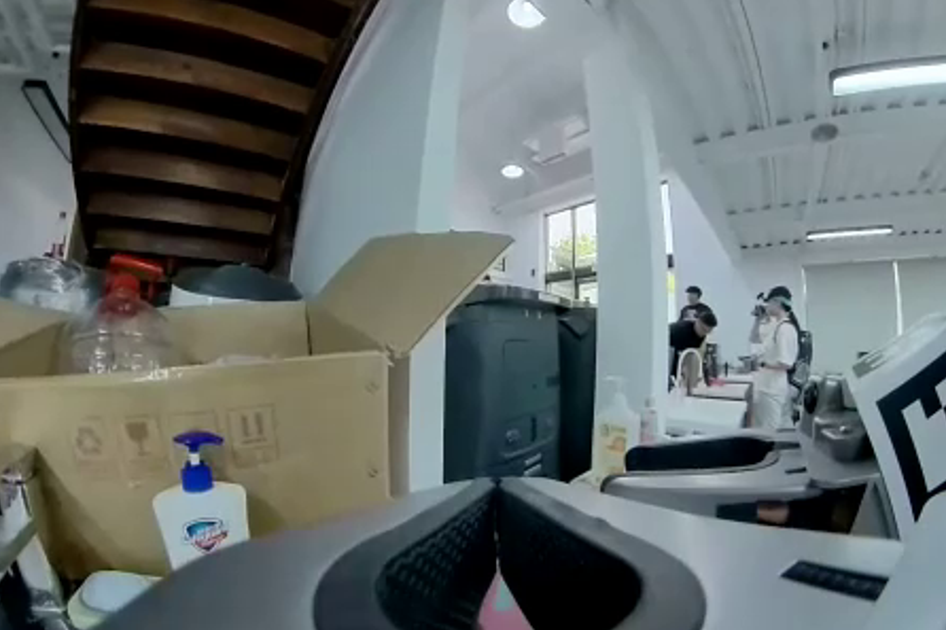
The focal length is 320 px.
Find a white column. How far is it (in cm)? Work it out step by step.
Pixel: (626, 253)
Edges: (596, 229), (662, 226)
Size in the image = sqrt((662 - 596)**2 + (229 - 226)**2) = 66 px
Physical size ~ 25.9 cm
Depth = focal length * physical size / size in the image = 320 * 25.9 / 66 = 125.6 cm
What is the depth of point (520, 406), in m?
1.015
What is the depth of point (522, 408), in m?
1.023
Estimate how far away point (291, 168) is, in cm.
142.6
